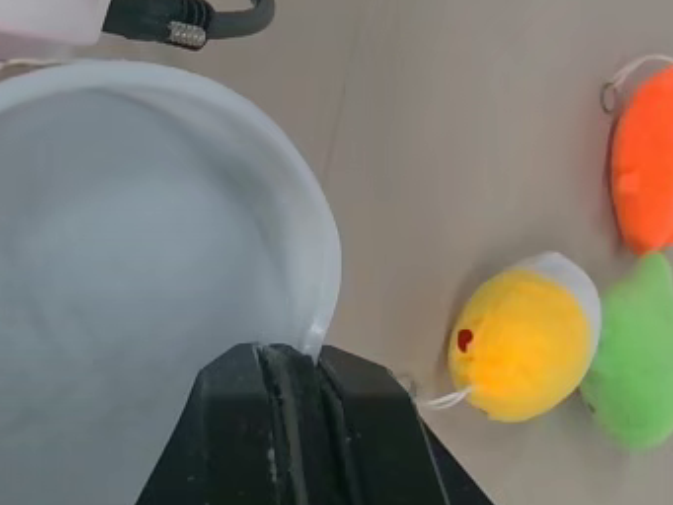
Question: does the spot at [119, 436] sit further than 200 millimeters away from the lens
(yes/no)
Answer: no

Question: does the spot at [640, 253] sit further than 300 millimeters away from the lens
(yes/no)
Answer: yes

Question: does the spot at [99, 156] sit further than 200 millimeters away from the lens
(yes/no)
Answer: no

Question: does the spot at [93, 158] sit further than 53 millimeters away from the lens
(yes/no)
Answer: yes

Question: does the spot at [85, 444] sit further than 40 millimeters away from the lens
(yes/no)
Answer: yes

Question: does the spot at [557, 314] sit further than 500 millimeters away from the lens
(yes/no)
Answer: no

